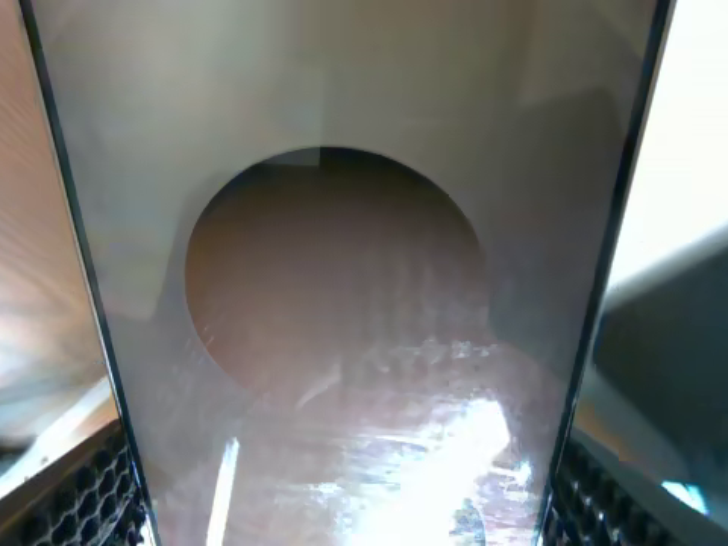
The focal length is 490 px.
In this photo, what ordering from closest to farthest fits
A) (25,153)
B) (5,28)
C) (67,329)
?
(5,28) < (25,153) < (67,329)

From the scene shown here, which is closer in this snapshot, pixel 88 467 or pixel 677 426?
pixel 88 467

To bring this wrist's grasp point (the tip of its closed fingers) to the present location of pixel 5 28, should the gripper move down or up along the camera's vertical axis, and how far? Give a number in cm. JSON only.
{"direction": "up", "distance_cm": 16.0}

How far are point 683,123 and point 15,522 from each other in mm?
540

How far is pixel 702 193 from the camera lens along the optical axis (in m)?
0.489

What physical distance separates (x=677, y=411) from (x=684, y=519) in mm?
959

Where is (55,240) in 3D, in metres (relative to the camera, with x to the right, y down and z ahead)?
(-0.251, -0.027, 0.393)

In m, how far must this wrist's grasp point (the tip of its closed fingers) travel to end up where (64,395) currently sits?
0.660

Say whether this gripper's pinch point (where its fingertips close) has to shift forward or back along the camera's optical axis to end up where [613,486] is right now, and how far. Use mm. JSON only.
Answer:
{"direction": "back", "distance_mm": 18}

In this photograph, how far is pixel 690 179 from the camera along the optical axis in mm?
489

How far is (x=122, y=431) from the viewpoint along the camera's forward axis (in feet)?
0.299

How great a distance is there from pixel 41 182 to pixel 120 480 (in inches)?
12.80

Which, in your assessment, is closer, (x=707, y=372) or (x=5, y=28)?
(x=5, y=28)

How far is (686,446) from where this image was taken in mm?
919

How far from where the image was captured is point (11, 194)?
0.330 metres

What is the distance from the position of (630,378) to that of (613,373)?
0.038 m

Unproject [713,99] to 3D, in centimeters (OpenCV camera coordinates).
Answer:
(29.4, -14.6, 41.6)

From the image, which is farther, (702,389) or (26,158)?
(702,389)

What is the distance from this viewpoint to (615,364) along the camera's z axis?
885 millimetres

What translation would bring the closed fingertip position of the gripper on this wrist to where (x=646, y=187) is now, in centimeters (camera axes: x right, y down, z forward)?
(30.9, -12.7, 44.1)

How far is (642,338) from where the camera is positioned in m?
0.767

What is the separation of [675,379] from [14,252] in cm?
89.0

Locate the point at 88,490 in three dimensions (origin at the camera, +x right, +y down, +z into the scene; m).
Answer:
(-0.045, 0.036, 0.080)

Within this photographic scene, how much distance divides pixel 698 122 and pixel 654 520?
0.483 meters

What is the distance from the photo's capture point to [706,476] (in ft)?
3.093

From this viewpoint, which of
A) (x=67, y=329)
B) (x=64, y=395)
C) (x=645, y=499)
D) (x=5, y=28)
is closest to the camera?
(x=645, y=499)

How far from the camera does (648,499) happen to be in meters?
0.069
